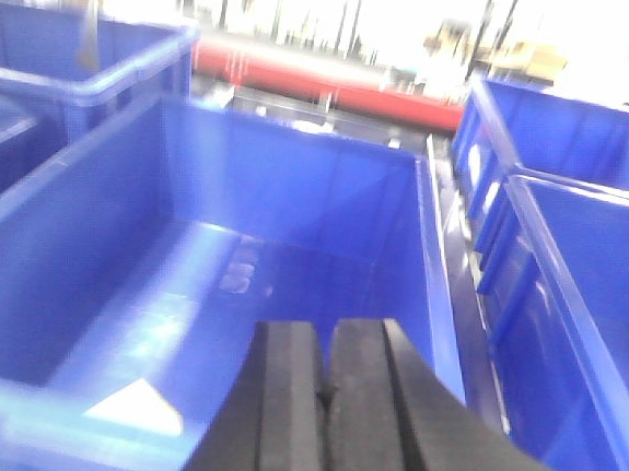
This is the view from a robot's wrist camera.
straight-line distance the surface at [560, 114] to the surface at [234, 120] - 28.6 inches.
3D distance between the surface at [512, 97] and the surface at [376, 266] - 22.2 inches.
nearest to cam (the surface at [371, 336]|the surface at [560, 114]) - The surface at [371, 336].
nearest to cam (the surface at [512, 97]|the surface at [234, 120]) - The surface at [234, 120].
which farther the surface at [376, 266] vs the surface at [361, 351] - The surface at [376, 266].
